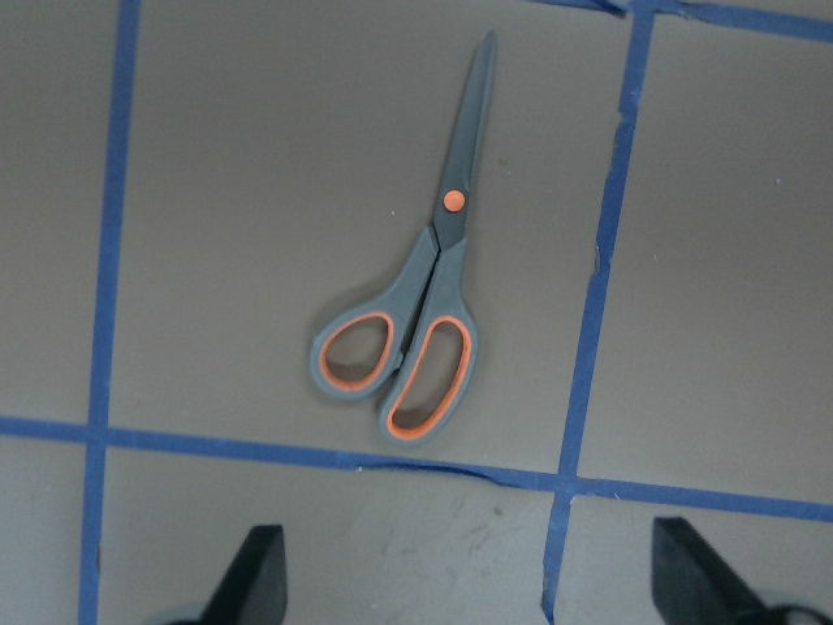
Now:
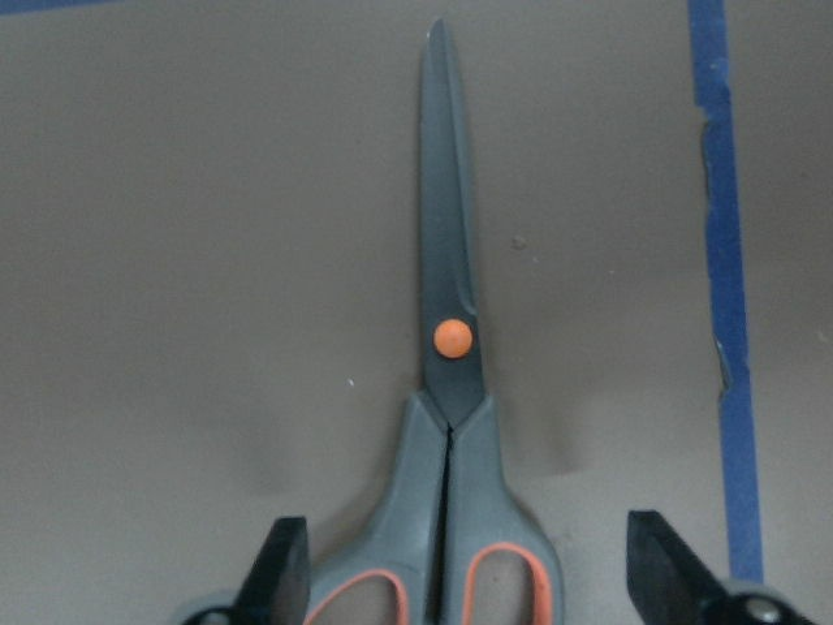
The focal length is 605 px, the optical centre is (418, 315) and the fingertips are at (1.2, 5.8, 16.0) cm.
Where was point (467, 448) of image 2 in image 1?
[447, 261]
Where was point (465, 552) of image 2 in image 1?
[431, 315]
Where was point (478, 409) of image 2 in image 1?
[457, 243]
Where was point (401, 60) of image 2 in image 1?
[465, 45]
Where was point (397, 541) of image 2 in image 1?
[396, 301]
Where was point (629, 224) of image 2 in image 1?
[565, 167]
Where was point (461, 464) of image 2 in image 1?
[441, 269]
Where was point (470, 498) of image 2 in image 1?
[441, 288]
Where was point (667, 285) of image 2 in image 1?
[577, 206]
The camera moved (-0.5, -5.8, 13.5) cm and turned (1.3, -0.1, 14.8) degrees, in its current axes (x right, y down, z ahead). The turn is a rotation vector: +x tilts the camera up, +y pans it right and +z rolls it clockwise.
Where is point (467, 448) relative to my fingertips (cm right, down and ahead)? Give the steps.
Match in image 1: (447, 261)
Lens distortion: small
Without the rotation = (447, 261) rotated by (-1.3, 0.1, -14.8) degrees = (435, 269)
Disparity in y = 269 − 448 = -179 px
Pixels from centre = 269 − 315 = -46 px
Depth = (focal length × move down − pixels from centre × move ahead) ÷ disparity = (605 × (-5.8) − (-46) × 13.5) ÷ (-179) = (-3509 − (-621)) ÷ (-179) = -2888 ÷ (-179) = 16.1 cm
Right of the camera = (x − centre x) × depth ÷ focal length = (467 − 418) × 16.1 ÷ 605 = 1.3 cm
Down from the camera = (y − centre y) × depth ÷ focal length = (448 − 315) × 16.1 ÷ 605 = 3.5 cm
Offset = (right, down, depth) − fingertips = (1.3, 3.5, 16.1) − (1.2, 5.8, 16.0) = (0.1, -2.3, 0.1) cm
Would the fingertips close on that exact spot? no
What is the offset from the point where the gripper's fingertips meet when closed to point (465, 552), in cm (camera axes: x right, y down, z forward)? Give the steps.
Match in image 1: (431, 315)
Lens distortion: small
Without the rotation = (431, 315) rotated by (-1.3, 0.1, -14.8) degrees = (433, 325)
Disparity in y = 325 − 552 = -227 px
Pixels from centre = 325 − 315 = 10 px
Depth = (focal length × move down − pixels from centre × move ahead) ÷ disparity = (605 × (-5.8) − 10 × 13.5) ÷ (-227) = (-3509 − 135) ÷ (-227) = -3644 ÷ (-227) = 16.1 cm
Right of the camera = (x − centre x) × depth ÷ focal length = (465 − 418) × 16.1 ÷ 605 = 1.3 cm
Down from the camera = (y − centre y) × depth ÷ focal length = (552 − 315) × 16.1 ÷ 605 = 6.3 cm
Offset = (right, down, depth) − fingertips = (1.3, 6.3, 16.1) − (1.2, 5.8, 16.0) = (0.1, 0.5, 0.1) cm
Would the fingertips close on that exact spot? yes
